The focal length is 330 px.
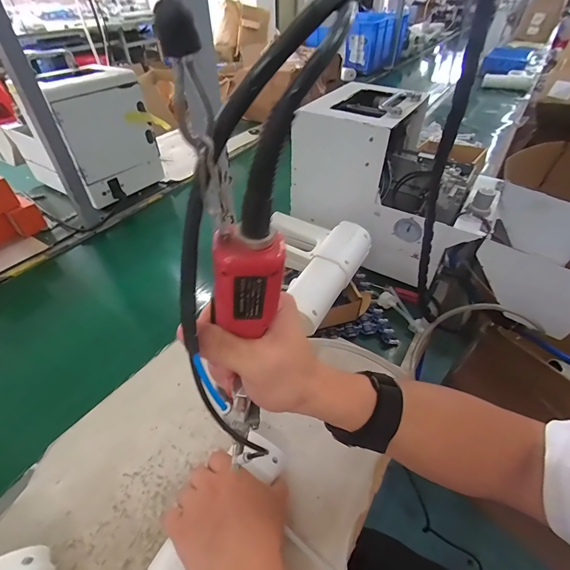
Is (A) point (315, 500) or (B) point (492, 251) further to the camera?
(B) point (492, 251)

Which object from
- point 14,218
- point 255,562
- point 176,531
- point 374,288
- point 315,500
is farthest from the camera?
point 14,218

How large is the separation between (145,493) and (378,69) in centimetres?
248.3

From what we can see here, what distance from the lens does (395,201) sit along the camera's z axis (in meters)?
0.597

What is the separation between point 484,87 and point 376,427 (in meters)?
2.247

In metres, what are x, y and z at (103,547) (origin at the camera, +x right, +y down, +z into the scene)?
(-0.191, 0.276, 0.350)

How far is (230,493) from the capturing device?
309mm

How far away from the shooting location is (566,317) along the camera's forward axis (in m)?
0.511

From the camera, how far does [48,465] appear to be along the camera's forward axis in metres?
0.398

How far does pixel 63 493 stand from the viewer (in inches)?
15.08

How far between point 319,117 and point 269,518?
20.70 inches

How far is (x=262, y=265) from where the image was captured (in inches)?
6.89

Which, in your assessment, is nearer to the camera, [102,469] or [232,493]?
[232,493]

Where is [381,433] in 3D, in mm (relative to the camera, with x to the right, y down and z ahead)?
(77, 119, 267)

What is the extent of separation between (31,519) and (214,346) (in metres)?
0.359

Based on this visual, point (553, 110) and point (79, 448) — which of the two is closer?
point (79, 448)

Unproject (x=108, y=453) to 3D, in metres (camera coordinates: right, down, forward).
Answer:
(-0.218, 0.207, 0.410)

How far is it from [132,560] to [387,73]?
2662mm

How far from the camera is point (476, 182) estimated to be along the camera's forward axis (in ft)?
2.112

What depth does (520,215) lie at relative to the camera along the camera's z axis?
0.681 meters

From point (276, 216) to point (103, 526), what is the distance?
19.54 inches

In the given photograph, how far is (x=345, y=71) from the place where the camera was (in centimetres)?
158.2

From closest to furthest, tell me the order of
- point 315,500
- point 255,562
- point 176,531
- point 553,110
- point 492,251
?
point 255,562 → point 176,531 → point 315,500 → point 492,251 → point 553,110
